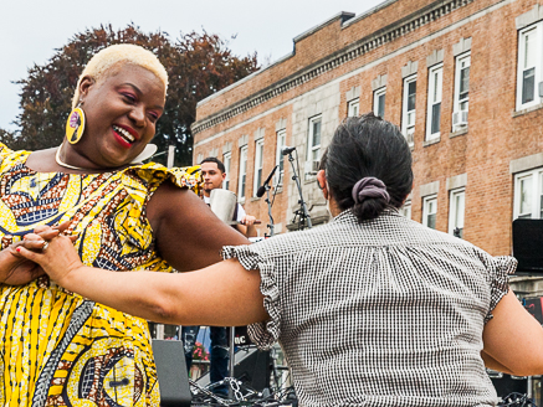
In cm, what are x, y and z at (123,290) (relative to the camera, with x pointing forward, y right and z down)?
(269, -38, 22)

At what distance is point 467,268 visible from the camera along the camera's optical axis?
111 inches

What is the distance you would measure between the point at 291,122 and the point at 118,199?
3086cm

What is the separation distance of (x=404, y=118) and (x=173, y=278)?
84.6 feet

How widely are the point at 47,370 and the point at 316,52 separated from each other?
100ft

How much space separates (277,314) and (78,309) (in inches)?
21.8

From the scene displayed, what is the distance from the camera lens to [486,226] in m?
23.8

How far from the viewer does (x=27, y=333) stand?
9.23 ft

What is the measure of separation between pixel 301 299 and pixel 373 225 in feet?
0.95

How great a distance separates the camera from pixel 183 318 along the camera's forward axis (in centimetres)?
271

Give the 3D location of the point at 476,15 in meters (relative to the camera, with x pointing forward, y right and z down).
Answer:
(24.99, 4.84, -4.44)

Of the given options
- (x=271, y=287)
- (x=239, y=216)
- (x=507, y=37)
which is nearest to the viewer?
(x=271, y=287)

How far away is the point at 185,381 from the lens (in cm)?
520

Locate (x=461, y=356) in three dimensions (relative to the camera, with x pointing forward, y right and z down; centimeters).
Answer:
(273, 49, 40)

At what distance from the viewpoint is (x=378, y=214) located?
9.22 ft

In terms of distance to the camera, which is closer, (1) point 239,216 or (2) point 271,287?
(2) point 271,287

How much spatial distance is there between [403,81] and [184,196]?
84.3 feet

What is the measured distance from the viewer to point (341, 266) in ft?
8.90

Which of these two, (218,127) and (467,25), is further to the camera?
(218,127)

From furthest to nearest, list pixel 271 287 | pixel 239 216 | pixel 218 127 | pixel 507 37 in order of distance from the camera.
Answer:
1. pixel 218 127
2. pixel 507 37
3. pixel 239 216
4. pixel 271 287

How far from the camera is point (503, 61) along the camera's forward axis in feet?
78.3

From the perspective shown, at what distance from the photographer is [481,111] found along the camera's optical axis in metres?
24.6

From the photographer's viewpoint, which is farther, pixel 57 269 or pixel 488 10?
pixel 488 10
